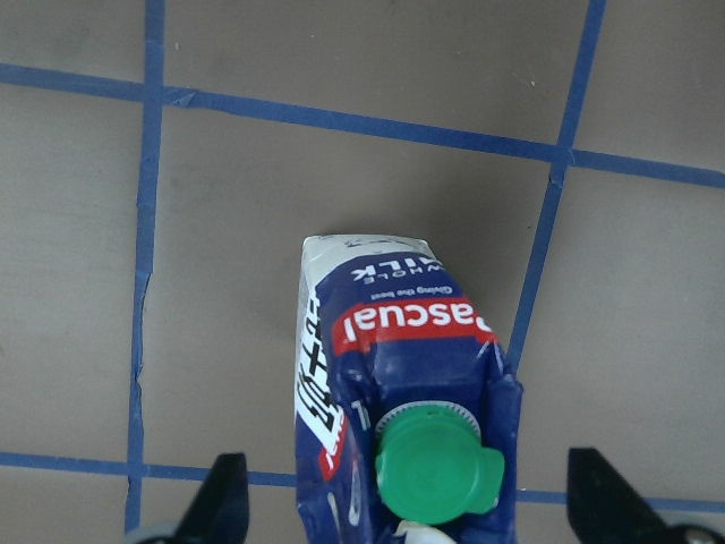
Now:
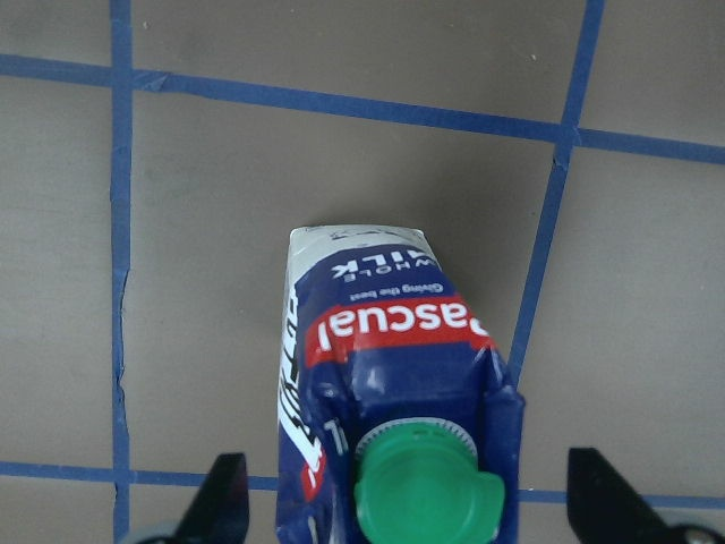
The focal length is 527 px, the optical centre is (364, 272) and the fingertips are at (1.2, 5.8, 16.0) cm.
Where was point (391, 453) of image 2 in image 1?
[408, 430]
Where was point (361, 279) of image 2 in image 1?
[380, 281]
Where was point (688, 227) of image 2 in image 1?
[673, 243]
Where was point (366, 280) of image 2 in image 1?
[384, 282]
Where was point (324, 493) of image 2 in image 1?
[342, 472]
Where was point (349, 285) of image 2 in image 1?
[369, 286]
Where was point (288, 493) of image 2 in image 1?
[307, 475]
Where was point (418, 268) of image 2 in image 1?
[430, 272]
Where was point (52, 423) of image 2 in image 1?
[71, 417]
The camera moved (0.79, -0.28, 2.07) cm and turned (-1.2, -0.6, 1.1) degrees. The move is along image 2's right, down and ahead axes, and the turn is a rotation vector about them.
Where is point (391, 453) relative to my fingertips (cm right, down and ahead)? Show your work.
Match in image 1: (408, 430)
Lens distortion: small
With the camera's turn undone = (408, 430) rotated by (1.2, 0.6, -1.1) degrees = (416, 417)
Parallax in y = 417 - 453 = -36 px
Pixels from centre = 417 - 272 = 145 px
Depth = (focal length * move down - pixels from centre * move ahead) / parallax = (527 * (-0.28) - 145 * 2.07) / (-36) = (-147.56 - 300.15) / (-36) = -447.71 / (-36) = 12.4 cm
Right of the camera = (x - centre x) * depth / focal length = (391 - 364) * 12.4 / 527 = 0.6 cm
Down from the camera = (y - centre y) * depth / focal length = (453 - 272) * 12.4 / 527 = 4.3 cm
From the fingertips = (right, down, depth) - fingertips = (0.6, 4.3, 12.4) - (1.2, 5.8, 16.0) = (-0.6, -1.5, -3.6) cm
Would closing now pinch that exact spot? no
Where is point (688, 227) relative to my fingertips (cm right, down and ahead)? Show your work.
Match in image 1: (673, 243)
Lens distortion: small
With the camera's turn undone = (673, 243) rotated by (1.2, 0.6, -1.1) degrees = (680, 226)
Parallax in x = 680 - 688 = -8 px, too small to triangulate
Estimated depth: about 31.4 cm
Right of the camera = (x - centre x) * depth / focal length = (688 - 364) * 31.4 / 527 = 19.3 cm
Down from the camera = (y - centre y) * depth / focal length = (227 - 272) * 31.4 / 527 = -2.7 cm
From the fingertips = (right, down, depth) - fingertips = (19.3, -2.7, 31.4) - (1.2, 5.8, 16.0) = (18.1, -8.5, 15.4) cm
Would closing now pinch that exact spot? no
